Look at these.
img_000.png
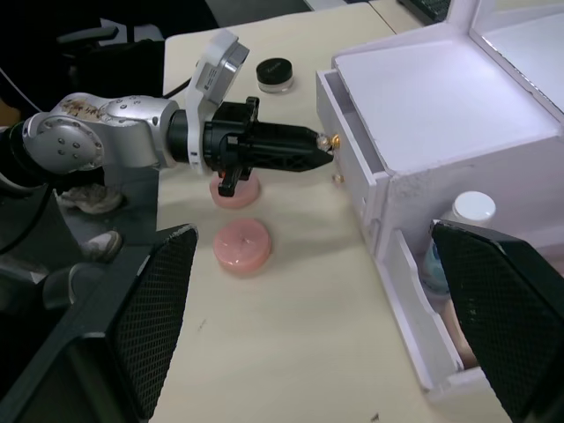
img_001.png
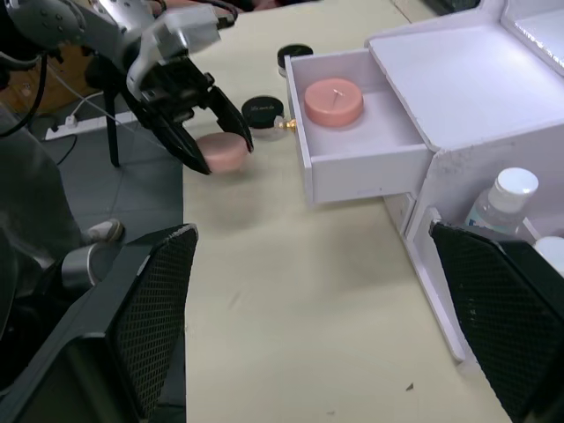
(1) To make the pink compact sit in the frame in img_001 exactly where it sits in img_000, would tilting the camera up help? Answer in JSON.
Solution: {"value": "yes"}
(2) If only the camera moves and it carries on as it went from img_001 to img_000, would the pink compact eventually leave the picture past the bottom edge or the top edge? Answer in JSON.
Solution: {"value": "the bottom edge"}
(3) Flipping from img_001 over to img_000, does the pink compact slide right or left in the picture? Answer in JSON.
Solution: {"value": "left"}
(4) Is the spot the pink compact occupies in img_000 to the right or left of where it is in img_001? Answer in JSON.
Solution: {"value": "left"}
